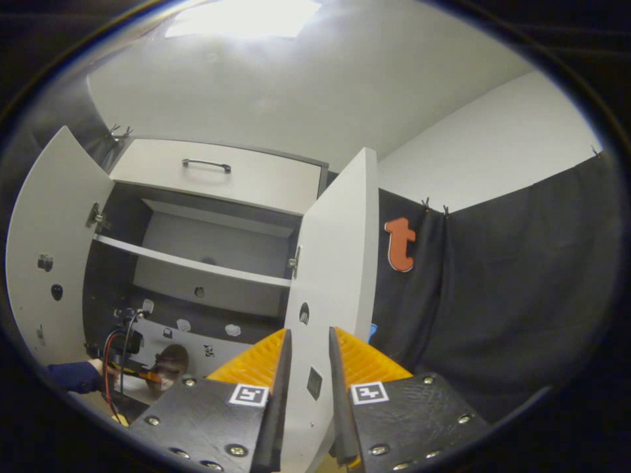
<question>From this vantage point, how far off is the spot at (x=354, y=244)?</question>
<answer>That's 180 mm.</answer>
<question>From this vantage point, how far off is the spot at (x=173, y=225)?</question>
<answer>That's 584 mm.</answer>
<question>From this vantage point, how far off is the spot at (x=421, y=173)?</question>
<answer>That's 1561 mm.</answer>
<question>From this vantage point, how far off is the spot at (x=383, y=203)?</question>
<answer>That's 902 mm.</answer>
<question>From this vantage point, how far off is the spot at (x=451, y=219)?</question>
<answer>That's 1022 mm.</answer>
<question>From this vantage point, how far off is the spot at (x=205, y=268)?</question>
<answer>That's 349 mm.</answer>
